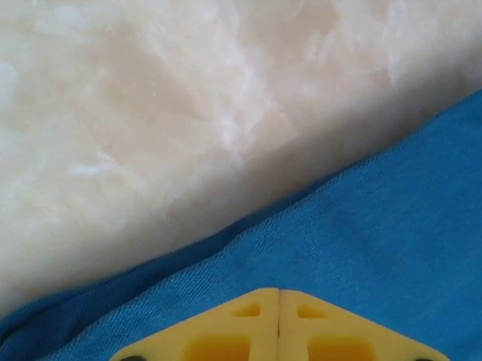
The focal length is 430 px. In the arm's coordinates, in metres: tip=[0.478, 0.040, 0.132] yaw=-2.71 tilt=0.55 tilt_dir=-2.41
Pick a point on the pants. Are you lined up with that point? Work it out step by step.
Pants: at (427, 227)
Where the gripper would land: (149, 164)
Error right in the image ≈ 0.137 m
Error up in the image ≈ -0.048 m
Image right, in the arm's axes = (cos(yaw), sin(yaw)) = (cos(-2.71), sin(-2.71)) = (-0.908, -0.418)
Image up, in the arm's axes = (-sin(yaw), cos(yaw)) = (0.418, -0.908)
Move = error right * image right + error up * image up = 0.137 * (-0.908, -0.418) + (-0.048) * (0.418, -0.908) = (-0.144, -0.014) m
Goal = tip + move = (0.478, 0.040) + (-0.144, -0.014) = (0.334, 0.026) m
Distance to move = sqrt((-0.144)^2 + (-0.014)^2) = 0.145 m
Lined up (within 0.02 m)? 0.145 >= 0.02, so no
